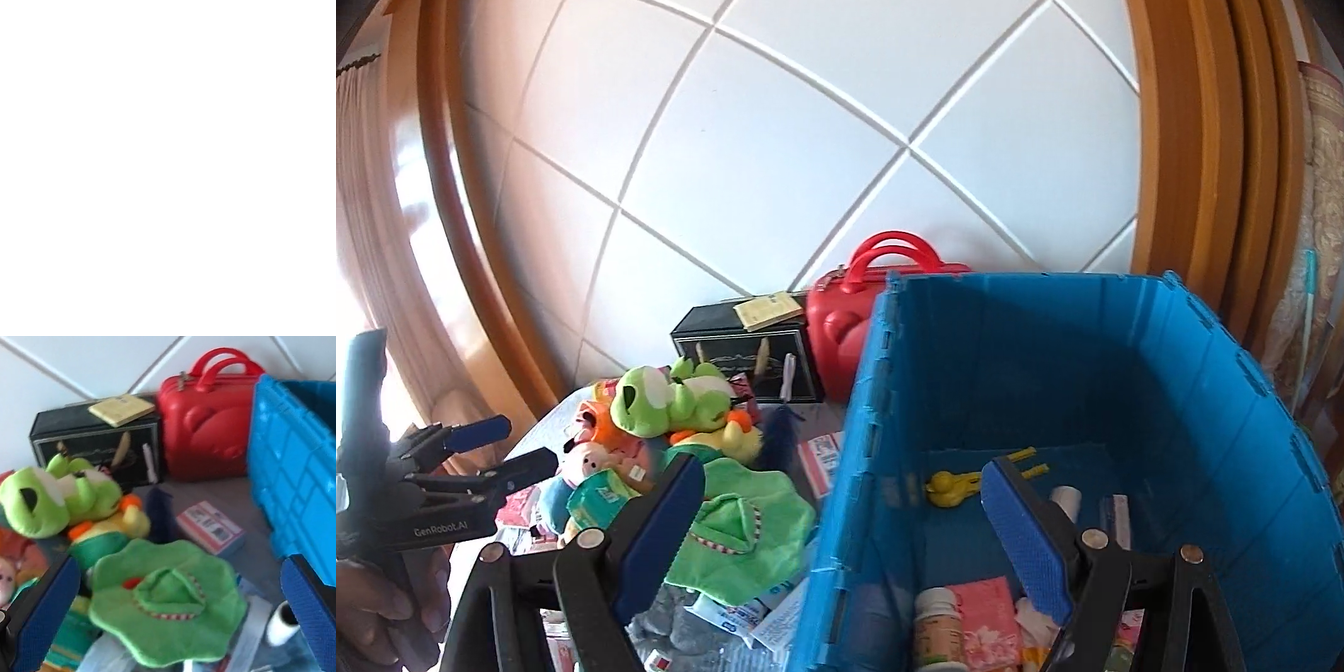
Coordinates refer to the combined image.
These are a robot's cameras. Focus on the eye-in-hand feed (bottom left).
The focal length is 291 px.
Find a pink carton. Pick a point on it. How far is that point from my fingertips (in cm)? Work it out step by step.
Where the fingertips would meet: at (184, 553), depth ≈ 13.1 cm
Pink carton: at (210, 526), depth ≈ 53.7 cm
Forward = object depth - fingertip depth = 53.7 - 13.1 = 40.6 cm
Right of the fingertips ≈ 4.9 cm
Down from the fingertips ≈ 5.7 cm
Distance = √(forward² + right² + down²) = √(40.6² + 4.9² + 5.7²) = 41.3 cm
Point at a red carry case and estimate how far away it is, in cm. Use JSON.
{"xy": [206, 433], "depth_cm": 58.8}
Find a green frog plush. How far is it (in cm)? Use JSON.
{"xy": [46, 498], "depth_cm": 38.5}
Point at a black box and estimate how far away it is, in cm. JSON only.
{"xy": [93, 442], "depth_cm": 57.1}
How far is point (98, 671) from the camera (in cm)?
28.9
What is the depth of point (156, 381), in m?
0.662
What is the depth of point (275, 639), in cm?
38.7
